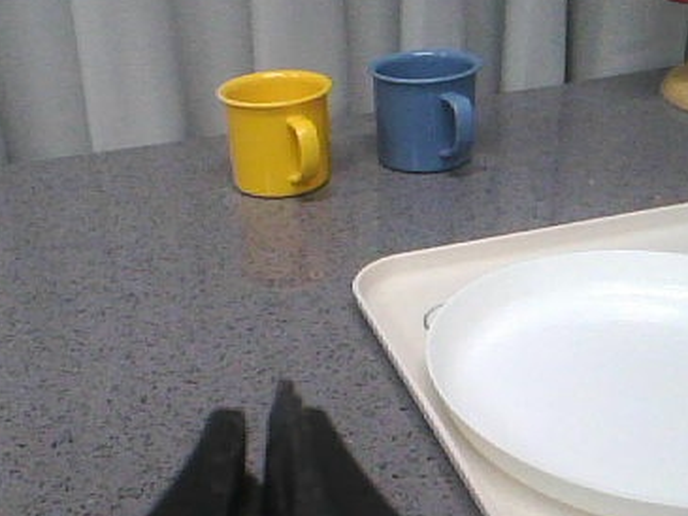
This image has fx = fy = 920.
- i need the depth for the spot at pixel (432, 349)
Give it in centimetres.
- Approx. 41.4 centimetres
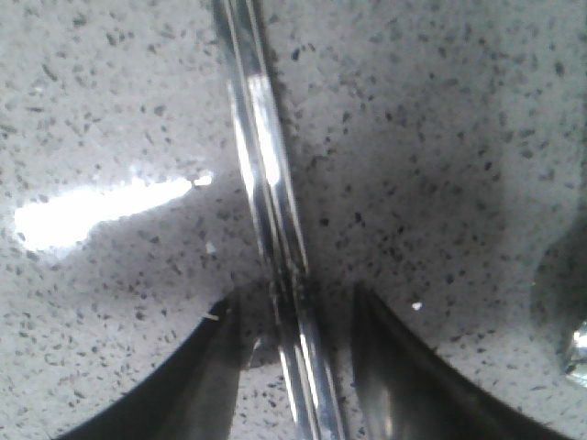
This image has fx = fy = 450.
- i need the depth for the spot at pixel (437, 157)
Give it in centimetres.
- Approx. 11.3 centimetres
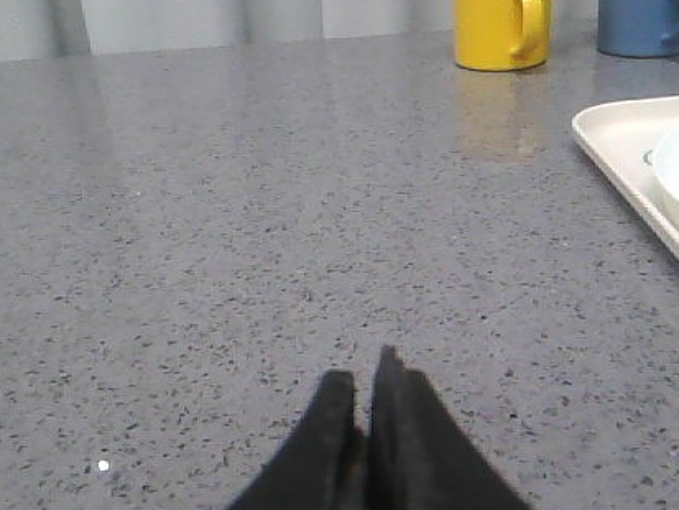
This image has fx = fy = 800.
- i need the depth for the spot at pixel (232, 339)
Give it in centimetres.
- Approx. 27.9 centimetres
